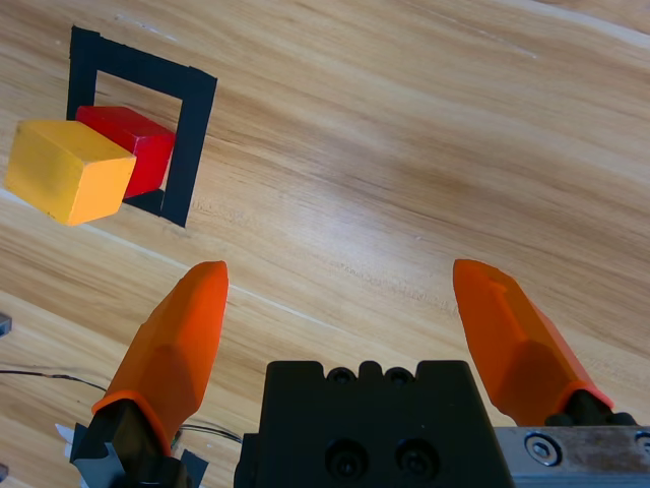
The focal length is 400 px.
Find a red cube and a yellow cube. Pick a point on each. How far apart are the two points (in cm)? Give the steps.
Red cube: pixel (137, 143), depth ≈ 22.6 cm
Yellow cube: pixel (66, 170), depth ≈ 19.3 cm
Offset in the image plane ≈ 2.9 cm
Depth offset = 22.6 - 19.3 = 3.3 cm
Total distance = √(offset in the image plane² + depth offset²) = √(2.9² + 3.3²) = 4.4 cm
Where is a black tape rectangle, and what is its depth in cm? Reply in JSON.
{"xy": [194, 132], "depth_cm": 25.7}
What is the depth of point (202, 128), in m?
0.255
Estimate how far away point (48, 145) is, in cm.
19.1
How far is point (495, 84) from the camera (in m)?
0.214
